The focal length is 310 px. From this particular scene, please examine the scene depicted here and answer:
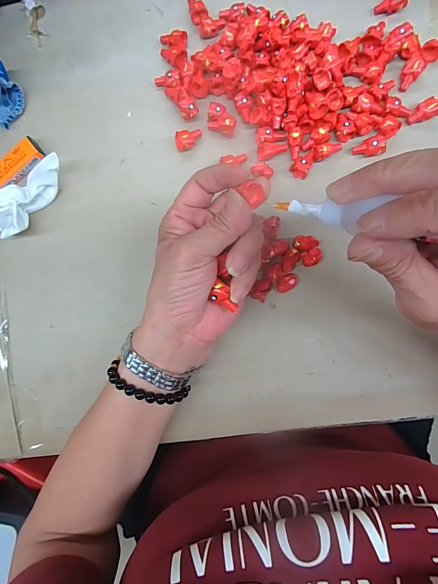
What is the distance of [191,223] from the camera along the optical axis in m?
0.22

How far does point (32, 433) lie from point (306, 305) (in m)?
0.29

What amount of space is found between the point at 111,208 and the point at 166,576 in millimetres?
274

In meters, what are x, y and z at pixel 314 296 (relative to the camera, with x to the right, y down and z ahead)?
(0.086, 0.003, 0.290)

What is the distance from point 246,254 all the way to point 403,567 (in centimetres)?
19.6

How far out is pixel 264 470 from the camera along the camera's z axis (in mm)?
252

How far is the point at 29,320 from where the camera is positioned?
293 mm

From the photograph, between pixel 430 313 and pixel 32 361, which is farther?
pixel 32 361

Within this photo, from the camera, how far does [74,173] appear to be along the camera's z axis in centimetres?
29.1

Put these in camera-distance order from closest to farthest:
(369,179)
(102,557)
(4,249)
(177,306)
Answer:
(369,179), (177,306), (102,557), (4,249)

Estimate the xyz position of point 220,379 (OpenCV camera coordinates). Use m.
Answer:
(0.001, 0.080, 0.293)

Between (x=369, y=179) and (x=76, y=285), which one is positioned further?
(x=76, y=285)

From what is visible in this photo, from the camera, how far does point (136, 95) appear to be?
0.972 feet

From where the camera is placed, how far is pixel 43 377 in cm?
29.4

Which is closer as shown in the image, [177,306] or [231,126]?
[177,306]

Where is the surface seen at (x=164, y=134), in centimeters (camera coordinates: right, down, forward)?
(-5.4, -15.4, 29.5)

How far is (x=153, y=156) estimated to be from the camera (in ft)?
0.96

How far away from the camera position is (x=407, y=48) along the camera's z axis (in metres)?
0.28

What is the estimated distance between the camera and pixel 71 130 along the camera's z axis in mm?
293

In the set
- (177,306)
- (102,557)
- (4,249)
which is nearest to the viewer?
(177,306)

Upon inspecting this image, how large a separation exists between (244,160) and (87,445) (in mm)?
278

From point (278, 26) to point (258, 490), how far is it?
1.280 ft

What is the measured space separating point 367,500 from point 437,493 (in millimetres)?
44
